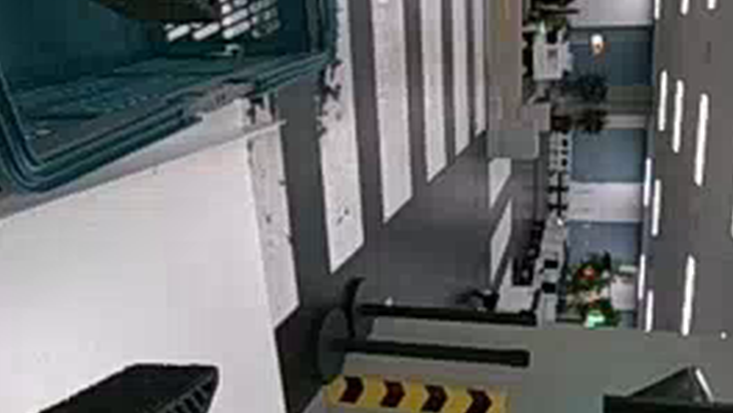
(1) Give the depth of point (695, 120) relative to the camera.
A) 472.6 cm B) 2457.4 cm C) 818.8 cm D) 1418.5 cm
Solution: C
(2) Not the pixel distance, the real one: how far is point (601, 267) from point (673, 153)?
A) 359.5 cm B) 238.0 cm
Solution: B
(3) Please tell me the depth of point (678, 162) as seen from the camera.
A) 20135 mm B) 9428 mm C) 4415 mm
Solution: B
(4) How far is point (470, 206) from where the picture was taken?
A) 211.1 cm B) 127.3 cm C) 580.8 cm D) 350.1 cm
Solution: C
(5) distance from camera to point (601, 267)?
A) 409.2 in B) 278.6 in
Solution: A
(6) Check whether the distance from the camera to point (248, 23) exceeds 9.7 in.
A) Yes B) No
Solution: A
